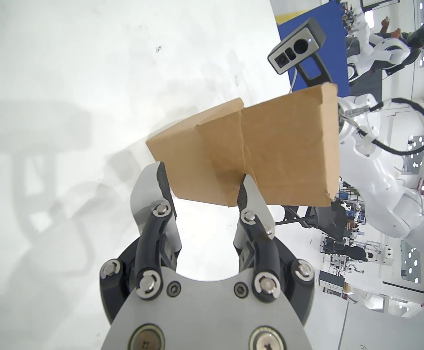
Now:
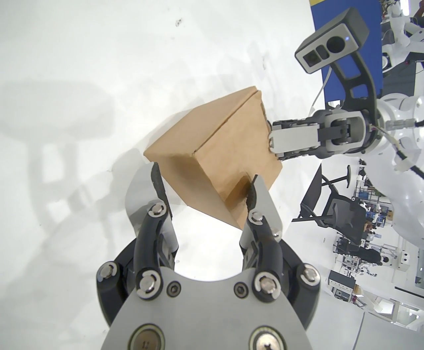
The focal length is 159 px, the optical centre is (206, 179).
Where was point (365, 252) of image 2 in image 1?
[350, 250]
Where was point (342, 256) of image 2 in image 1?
[330, 256]
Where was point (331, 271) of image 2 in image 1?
[320, 272]
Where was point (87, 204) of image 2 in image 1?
[74, 210]
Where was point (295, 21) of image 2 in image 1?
[266, 38]
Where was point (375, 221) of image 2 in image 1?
[357, 219]
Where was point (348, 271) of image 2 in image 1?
[337, 270]
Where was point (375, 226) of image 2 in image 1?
[357, 224]
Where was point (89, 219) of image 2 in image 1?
[76, 225]
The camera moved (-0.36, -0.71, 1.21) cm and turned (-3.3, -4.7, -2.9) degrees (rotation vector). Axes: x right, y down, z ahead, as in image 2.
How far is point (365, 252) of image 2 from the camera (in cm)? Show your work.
Same point in image 1: (350, 250)
Lens distortion: too large to triangulate
Estimated depth ≈ 513.7 cm
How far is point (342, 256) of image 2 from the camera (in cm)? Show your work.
Same point in image 1: (330, 256)
Lens distortion: too large to triangulate
Estimated depth ≈ 555.8 cm
